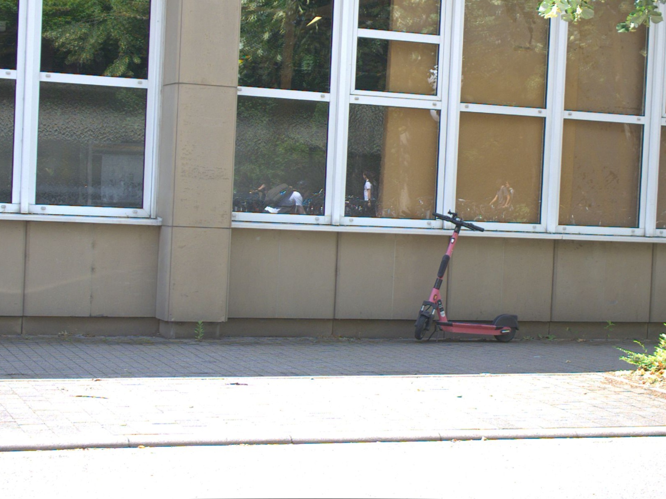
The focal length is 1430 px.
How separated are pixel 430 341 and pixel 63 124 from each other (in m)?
3.92

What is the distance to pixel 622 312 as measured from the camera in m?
14.5

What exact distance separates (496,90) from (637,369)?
3411mm

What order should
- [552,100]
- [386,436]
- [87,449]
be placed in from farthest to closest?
[552,100], [386,436], [87,449]

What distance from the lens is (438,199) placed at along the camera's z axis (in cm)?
1398

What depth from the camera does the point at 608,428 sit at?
32.1ft

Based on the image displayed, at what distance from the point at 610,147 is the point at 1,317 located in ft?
21.0

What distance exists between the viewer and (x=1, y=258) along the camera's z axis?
1215 centimetres

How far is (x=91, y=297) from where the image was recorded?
12470 mm

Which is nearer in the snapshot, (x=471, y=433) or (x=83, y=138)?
(x=471, y=433)

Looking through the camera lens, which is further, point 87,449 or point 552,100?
point 552,100

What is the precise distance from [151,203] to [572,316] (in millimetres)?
4465

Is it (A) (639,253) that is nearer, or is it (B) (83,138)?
(B) (83,138)

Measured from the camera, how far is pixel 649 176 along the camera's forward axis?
14.8 meters

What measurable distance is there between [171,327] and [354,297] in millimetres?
1805

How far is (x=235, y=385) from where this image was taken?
421 inches

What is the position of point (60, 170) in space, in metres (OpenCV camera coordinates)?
(-2.60, -0.75, 13.59)

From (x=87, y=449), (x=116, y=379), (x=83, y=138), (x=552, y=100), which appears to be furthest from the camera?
(x=552, y=100)

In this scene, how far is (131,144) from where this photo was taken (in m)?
14.5

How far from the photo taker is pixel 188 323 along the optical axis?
12469mm

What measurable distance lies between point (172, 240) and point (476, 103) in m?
3.46

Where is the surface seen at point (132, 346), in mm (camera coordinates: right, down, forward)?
(-1741, 839, 12383)

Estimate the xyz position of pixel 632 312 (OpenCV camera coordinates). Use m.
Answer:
(3.05, 0.64, 14.57)
